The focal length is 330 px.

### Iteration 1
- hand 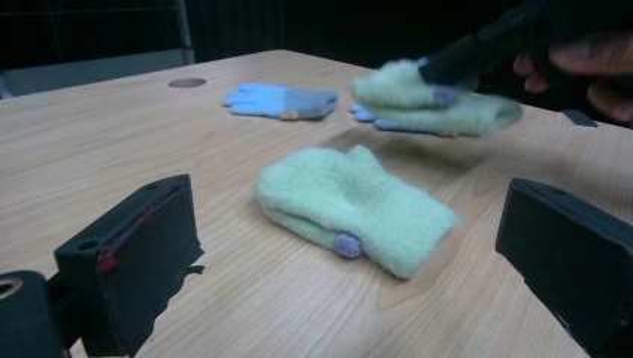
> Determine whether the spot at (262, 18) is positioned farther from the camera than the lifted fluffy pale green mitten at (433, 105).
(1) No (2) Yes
2
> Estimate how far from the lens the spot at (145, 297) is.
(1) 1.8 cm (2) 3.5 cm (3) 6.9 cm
3
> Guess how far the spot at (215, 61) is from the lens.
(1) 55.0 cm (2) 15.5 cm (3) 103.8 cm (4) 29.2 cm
1
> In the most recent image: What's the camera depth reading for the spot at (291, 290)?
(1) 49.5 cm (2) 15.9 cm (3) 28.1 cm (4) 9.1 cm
2

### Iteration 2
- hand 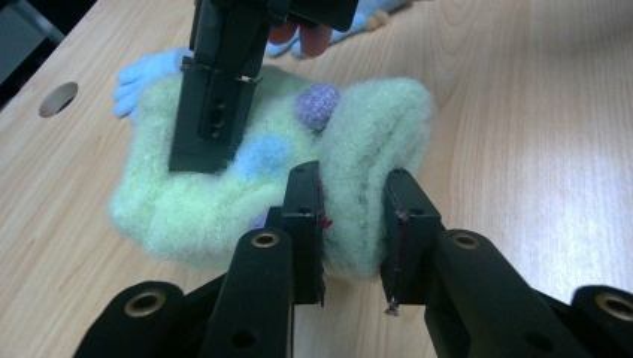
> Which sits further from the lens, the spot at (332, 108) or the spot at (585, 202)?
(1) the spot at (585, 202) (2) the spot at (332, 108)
1

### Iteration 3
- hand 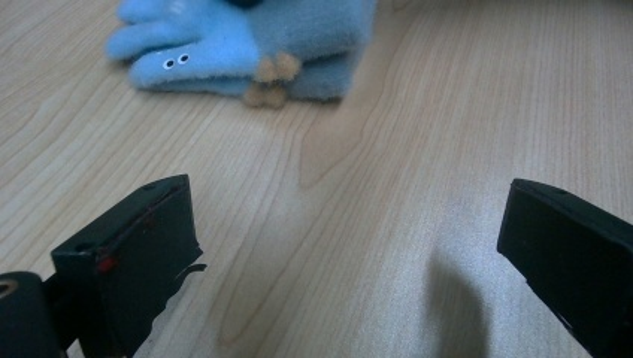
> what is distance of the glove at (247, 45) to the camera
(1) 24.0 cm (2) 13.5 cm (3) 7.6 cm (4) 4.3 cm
2
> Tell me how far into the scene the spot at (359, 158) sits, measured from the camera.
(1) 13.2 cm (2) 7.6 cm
1
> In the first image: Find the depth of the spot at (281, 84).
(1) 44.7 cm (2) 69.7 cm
1
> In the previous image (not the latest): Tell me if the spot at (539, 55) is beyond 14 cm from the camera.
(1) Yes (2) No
1

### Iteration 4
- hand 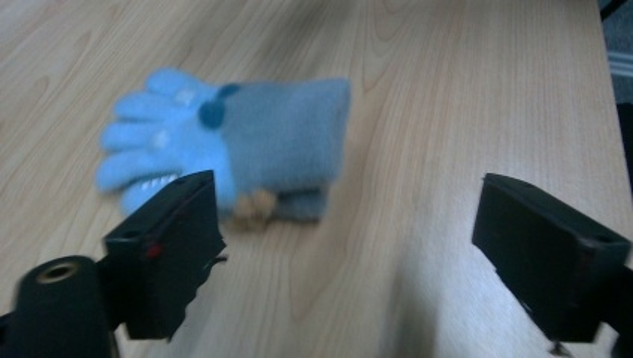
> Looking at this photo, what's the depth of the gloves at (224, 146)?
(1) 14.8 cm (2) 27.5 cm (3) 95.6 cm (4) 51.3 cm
1

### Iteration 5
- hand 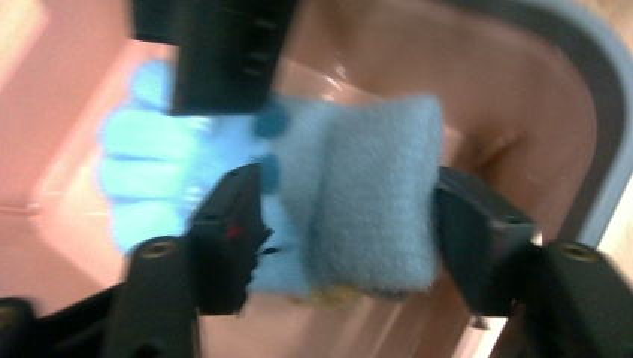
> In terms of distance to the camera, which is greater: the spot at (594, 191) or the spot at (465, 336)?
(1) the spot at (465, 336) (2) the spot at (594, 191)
1
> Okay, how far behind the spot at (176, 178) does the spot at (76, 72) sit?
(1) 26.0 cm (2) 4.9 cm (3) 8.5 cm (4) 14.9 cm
3
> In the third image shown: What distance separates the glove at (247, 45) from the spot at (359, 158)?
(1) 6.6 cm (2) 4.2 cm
1
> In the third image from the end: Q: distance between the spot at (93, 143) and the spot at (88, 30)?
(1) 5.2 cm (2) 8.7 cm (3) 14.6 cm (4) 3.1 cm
2
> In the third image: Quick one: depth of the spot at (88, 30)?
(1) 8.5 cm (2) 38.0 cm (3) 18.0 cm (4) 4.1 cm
3
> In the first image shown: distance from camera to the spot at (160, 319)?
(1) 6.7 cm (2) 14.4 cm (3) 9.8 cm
2
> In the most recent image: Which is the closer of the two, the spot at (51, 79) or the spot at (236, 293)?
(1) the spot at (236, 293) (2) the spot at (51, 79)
1
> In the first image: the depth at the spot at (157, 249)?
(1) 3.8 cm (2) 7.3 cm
2
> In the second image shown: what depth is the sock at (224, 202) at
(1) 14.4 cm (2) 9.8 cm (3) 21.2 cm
2
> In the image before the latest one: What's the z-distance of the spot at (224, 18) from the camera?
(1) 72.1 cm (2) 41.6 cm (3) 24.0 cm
3
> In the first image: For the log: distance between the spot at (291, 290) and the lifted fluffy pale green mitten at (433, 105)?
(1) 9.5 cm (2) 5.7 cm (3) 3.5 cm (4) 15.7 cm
4
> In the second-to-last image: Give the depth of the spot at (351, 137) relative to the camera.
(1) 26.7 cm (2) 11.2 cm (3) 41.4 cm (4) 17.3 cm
4
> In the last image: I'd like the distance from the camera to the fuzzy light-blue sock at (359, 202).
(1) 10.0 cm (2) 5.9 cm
1
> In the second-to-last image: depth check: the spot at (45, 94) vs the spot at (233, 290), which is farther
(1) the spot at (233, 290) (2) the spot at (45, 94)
2
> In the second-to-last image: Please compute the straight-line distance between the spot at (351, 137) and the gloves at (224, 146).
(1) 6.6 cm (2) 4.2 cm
1
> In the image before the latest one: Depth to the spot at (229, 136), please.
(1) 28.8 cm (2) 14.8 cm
2
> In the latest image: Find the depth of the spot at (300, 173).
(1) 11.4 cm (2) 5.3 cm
1
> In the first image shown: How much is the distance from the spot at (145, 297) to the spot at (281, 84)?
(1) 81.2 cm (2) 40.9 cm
2
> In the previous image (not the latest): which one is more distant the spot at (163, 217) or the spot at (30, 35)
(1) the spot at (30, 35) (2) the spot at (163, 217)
1
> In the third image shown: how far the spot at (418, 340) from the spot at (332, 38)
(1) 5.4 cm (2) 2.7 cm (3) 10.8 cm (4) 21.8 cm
3
